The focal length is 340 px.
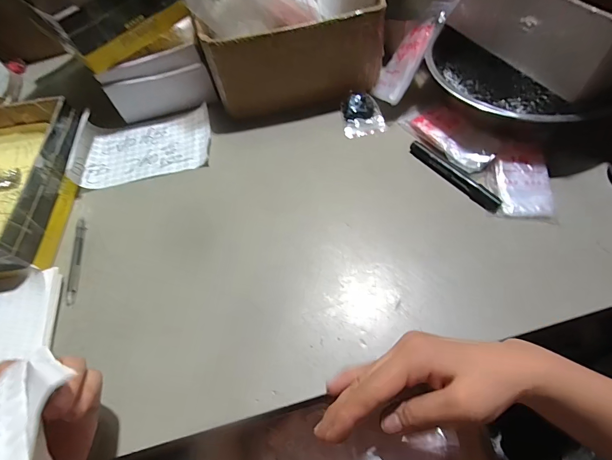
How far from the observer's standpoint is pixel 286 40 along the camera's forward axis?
0.444 metres

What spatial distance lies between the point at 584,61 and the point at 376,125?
0.773 feet

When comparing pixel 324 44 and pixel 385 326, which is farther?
pixel 324 44

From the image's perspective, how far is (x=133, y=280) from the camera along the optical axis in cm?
40.7

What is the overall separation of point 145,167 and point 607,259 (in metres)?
0.581

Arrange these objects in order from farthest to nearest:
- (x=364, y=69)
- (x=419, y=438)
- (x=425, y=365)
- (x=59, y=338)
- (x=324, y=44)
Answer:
(x=364, y=69) → (x=324, y=44) → (x=419, y=438) → (x=59, y=338) → (x=425, y=365)

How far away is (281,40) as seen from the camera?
0.441 metres

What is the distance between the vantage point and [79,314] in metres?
0.380

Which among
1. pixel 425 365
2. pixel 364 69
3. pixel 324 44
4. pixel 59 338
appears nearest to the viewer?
pixel 425 365

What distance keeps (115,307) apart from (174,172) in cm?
19.7

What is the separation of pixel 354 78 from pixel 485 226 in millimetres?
295

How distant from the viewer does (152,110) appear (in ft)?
1.767

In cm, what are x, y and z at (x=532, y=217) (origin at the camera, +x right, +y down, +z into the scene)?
(26.2, -1.4, 39.3)

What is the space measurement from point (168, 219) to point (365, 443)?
0.366 meters

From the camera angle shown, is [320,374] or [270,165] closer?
[320,374]

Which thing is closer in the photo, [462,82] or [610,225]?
[610,225]

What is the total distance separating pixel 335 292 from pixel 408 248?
0.319 ft

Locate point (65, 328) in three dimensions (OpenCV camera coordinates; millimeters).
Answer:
(-262, 107, 369)

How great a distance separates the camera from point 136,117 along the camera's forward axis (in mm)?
538

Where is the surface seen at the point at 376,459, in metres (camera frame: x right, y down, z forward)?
(0.058, 0.188, 0.278)

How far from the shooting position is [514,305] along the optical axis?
0.338m

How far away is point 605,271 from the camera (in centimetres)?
35.3

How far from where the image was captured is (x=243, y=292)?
1.283ft
